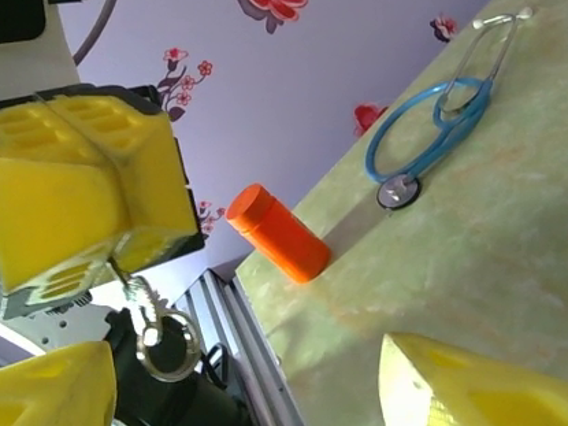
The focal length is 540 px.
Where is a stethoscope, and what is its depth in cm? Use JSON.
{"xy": [401, 185], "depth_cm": 53.9}
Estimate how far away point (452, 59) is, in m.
0.675
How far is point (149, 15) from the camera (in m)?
0.711
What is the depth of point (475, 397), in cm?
7.0
